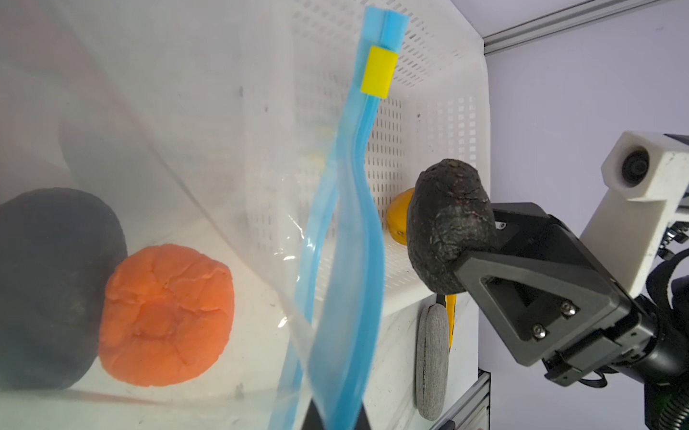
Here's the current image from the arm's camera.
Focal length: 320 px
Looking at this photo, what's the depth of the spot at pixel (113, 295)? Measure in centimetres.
16.3 centimetres
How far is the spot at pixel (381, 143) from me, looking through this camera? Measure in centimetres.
43.2 centimetres
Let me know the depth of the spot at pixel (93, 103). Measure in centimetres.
20.1 centimetres
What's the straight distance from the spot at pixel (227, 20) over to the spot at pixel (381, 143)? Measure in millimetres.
229 millimetres
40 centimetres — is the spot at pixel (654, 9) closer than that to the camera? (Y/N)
N
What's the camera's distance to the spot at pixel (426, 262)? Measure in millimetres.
199 millimetres
